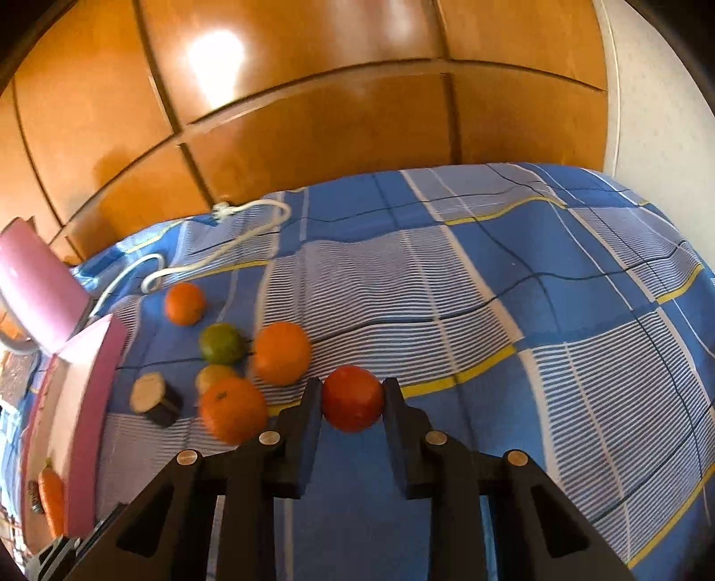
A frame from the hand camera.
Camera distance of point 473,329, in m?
roughly 0.160 metres
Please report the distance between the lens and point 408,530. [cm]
roughly 9.3 centimetres
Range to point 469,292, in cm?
roughly 18.3 centimetres
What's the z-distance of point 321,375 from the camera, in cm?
roughly 16.3 centimetres
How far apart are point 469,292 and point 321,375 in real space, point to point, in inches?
roughly 4.6 inches
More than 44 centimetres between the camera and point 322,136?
nope
